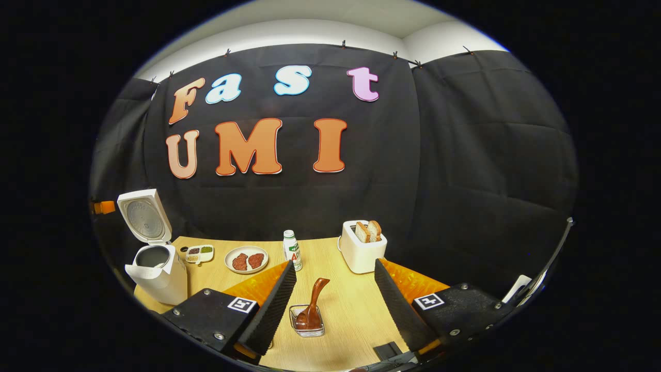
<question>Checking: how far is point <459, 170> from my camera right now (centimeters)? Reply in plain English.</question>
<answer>The camera is separated from point <459, 170> by 63.0 cm.</answer>
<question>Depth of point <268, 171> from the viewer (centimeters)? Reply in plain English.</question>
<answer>Along the camera's viewing axis, point <268, 171> is 76.7 cm out.</answer>
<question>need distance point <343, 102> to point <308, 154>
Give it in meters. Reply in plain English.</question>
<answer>Taking depth into account, point <343, 102> and point <308, 154> are 0.362 m apart.</answer>
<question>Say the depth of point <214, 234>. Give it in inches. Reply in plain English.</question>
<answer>The distance from the camera to point <214, 234> is 31.3 in.</answer>
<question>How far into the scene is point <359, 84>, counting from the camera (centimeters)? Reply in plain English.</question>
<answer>From the lens, point <359, 84> is about 72.4 cm away.</answer>
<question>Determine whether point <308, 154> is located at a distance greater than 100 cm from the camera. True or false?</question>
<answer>False</answer>
